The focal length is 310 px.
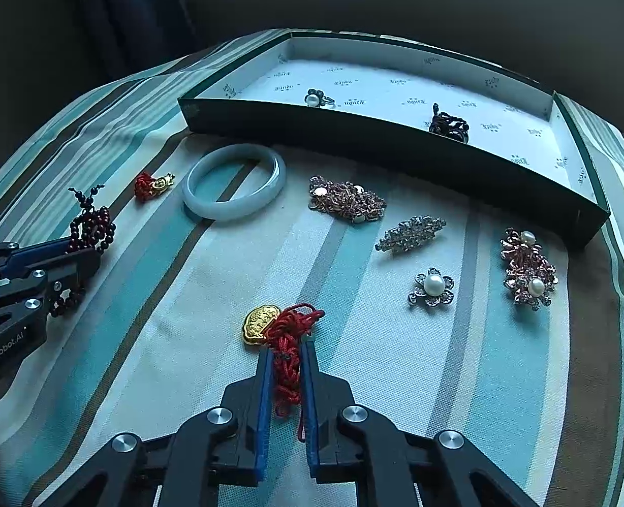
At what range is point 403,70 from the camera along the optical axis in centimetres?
31.0

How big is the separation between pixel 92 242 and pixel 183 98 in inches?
5.77

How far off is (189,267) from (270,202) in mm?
63

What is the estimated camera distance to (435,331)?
0.13 meters

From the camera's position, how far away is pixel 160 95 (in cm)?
32.2

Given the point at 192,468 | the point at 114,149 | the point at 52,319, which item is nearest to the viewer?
the point at 192,468

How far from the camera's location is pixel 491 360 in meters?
0.12

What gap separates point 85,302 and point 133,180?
0.11m

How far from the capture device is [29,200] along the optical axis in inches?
9.13

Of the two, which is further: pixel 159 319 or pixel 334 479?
pixel 159 319

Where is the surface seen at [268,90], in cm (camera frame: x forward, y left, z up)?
(28.6, 4.1, 16.7)

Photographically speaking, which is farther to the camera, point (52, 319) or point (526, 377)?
point (52, 319)

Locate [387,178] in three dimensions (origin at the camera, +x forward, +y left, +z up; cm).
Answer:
(19.5, -4.9, 4.9)

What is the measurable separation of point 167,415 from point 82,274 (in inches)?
3.79

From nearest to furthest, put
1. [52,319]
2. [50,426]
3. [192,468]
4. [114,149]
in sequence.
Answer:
[192,468] < [50,426] < [52,319] < [114,149]

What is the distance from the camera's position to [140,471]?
53 mm

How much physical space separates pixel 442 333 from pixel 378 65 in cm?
32.2

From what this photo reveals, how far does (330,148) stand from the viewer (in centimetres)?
20.8

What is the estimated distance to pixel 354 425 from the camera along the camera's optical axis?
0.235ft

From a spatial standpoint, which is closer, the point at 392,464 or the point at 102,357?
the point at 392,464

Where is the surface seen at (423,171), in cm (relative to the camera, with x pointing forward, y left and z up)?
(18.8, -7.2, 5.3)

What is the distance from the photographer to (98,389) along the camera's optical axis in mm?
121

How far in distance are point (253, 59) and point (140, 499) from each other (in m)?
0.37
